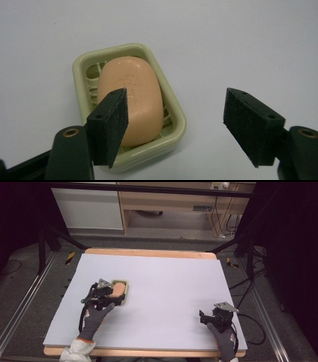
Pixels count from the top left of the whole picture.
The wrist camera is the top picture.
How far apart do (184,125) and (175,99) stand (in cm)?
2.6

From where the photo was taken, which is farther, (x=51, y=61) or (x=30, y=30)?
(x=30, y=30)

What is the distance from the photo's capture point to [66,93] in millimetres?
179

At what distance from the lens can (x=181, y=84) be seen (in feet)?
0.66

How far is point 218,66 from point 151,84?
0.12 meters

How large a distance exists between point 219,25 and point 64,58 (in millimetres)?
242

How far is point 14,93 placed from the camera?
0.567 ft

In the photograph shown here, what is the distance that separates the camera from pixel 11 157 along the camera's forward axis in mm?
142

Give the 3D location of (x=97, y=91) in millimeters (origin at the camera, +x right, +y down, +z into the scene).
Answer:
(-57, 2, 152)

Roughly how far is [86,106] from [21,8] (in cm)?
22.8

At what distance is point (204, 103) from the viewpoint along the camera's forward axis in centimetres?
19.0

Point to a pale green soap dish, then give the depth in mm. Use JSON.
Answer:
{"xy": [82, 64], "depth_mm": 166}

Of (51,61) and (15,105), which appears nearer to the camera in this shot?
(15,105)

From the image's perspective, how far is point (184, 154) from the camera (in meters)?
0.16

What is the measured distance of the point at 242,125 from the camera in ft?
0.26

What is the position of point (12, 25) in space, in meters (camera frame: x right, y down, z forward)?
(-0.205, -0.091, 0.226)

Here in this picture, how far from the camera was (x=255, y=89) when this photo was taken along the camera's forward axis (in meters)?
0.21

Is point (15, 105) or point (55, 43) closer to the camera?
point (15, 105)
